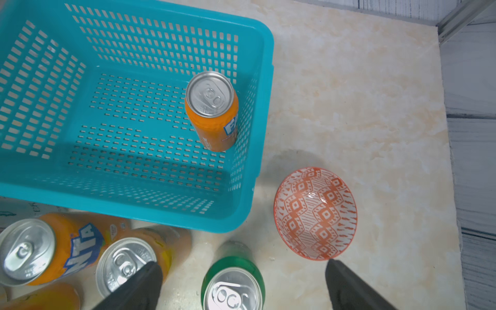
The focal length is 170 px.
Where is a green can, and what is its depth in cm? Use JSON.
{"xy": [233, 286], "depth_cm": 16.3}
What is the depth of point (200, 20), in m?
0.236
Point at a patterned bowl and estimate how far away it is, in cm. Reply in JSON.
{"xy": [316, 216], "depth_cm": 27.7}
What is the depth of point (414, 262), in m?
0.282
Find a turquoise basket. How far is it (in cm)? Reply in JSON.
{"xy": [102, 149], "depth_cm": 29.1}
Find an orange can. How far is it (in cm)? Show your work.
Position in the image: (212, 102)
Opposite edges: (186, 111), (238, 111)
Apparent size = 238 - 186 = 52 px
Physical size ~ 6.0 cm
Distance = focal length * physical size / apparent size = 170 * 6.0 / 52 = 19.6 cm
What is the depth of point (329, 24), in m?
0.371
